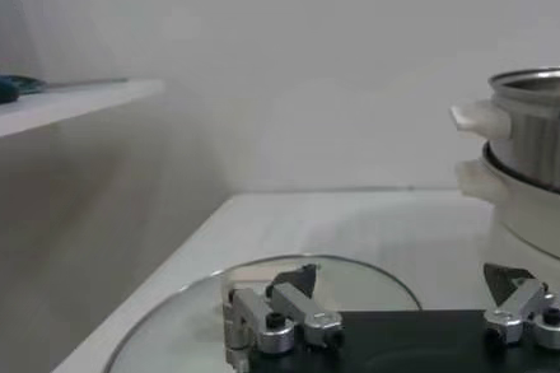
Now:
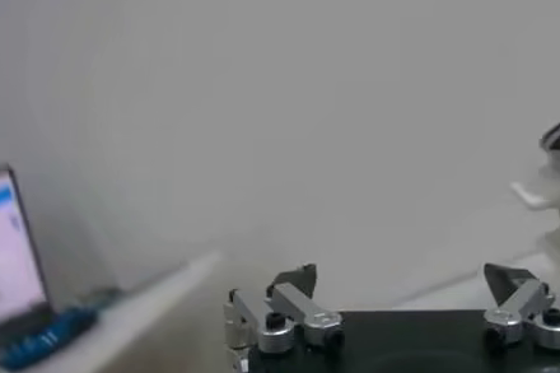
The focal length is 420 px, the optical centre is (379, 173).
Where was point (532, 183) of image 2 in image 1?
[469, 111]
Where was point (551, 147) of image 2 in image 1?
[501, 85]
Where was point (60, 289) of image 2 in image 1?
out of view
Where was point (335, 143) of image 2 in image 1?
[308, 19]
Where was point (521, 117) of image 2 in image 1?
[490, 62]
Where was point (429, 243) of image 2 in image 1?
[364, 148]
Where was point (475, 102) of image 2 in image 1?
[454, 30]
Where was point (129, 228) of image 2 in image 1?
[67, 29]
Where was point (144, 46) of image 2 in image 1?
out of view
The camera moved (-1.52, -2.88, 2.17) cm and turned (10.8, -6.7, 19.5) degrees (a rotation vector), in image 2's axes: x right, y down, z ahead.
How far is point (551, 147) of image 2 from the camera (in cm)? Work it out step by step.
Same point in image 1: (501, 85)
Lens distortion: small
With the camera's turn undone = (501, 85) rotated by (-10.8, 6.7, -19.5) degrees = (527, 118)
Shift in y = 118 − 147 = -29 px
Pixels from centre = 118 − 173 = -55 px
Depth = (focal length × move down − pixels from centre × move ahead) ÷ shift = (420 × (-2.88) − (-55) × 2.17) ÷ (-29) = (-1209.6 − (-119.35)) ÷ (-29) = -1090.25 ÷ (-29) = 37.6 cm
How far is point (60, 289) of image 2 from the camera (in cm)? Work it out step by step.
Same point in image 1: out of view, so can't triangulate
Depth by eye ≈ 76.3 cm
